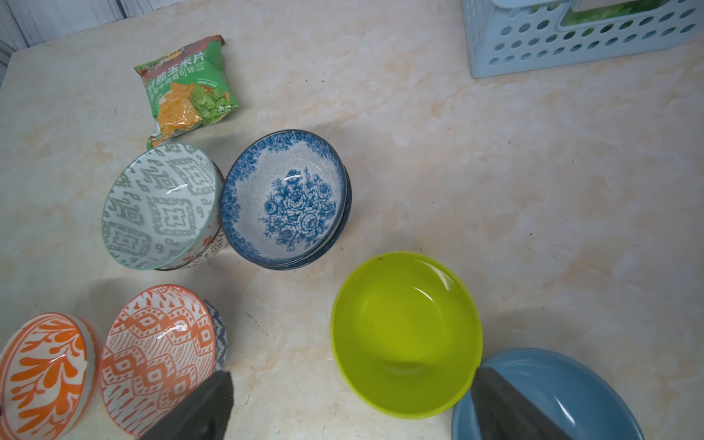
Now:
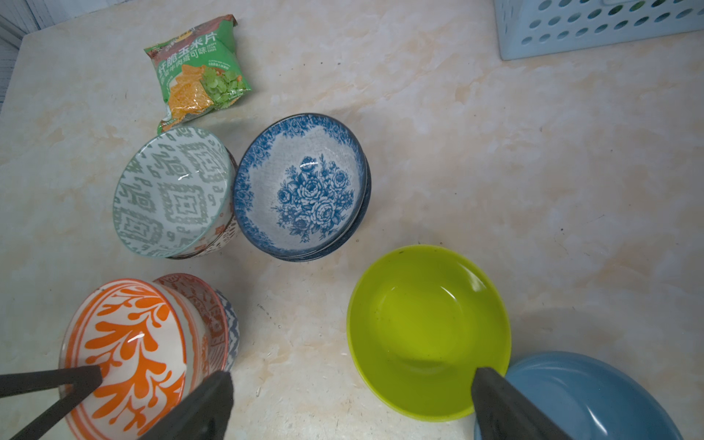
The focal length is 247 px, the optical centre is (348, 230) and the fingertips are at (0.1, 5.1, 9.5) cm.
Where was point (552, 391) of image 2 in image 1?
[525, 386]
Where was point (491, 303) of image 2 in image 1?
[464, 305]
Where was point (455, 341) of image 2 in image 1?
[434, 342]
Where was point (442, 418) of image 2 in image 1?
[421, 415]
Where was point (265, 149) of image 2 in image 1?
[251, 163]
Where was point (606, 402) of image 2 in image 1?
[572, 394]
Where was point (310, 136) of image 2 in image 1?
[294, 151]
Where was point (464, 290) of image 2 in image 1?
[441, 294]
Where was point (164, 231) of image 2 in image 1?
[152, 243]
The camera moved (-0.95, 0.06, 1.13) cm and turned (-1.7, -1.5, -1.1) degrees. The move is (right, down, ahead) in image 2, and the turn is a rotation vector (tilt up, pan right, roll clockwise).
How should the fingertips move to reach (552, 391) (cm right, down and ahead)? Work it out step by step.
In image 1: (525, 386)
Lens distortion: small
With the camera's turn undone = (525, 386) rotated by (1.7, 1.5, 1.1) degrees = (529, 382)
Shift in x = 529 - 552 = -23 px
Pixels from centre = 529 - 348 = 181 px
Depth = (focal length × move right - pixels from centre × move ahead) / shift = (247 × (-0.95) - 181 × 1.13) / (-23) = (-234.65 - 204.53) / (-23) = -439.18 / (-23) = 19.1 cm
Right of the camera ≈ 15.8 cm
Down from the camera ≈ 11.7 cm
Offset = (right, down, depth) - fingertips = (15.8, 11.7, 19.1) - (0.1, 5.1, 9.5) = (15.7, 6.6, 9.6) cm
Would the fingertips close on that exact spot? no
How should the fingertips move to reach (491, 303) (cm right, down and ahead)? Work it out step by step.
In image 1: (464, 305)
Lens distortion: small
With the camera's turn undone = (464, 305) rotated by (1.7, 1.5, 1.1) degrees = (470, 300)
Shift in x = 470 - 491 = -21 px
Pixels from centre = 470 - 348 = 122 px
Depth = (focal length × move right - pixels from centre × move ahead) / shift = (247 × (-0.95) - 122 × 1.13) / (-21) = (-234.65 - 137.86) / (-21) = -372.51 / (-21) = 17.7 cm
Right of the camera ≈ 10.2 cm
Down from the camera ≈ 4.9 cm
Offset = (right, down, depth) - fingertips = (10.2, 4.9, 17.7) - (0.1, 5.1, 9.5) = (10.1, -0.2, 8.2) cm
Would the fingertips close on that exact spot? no
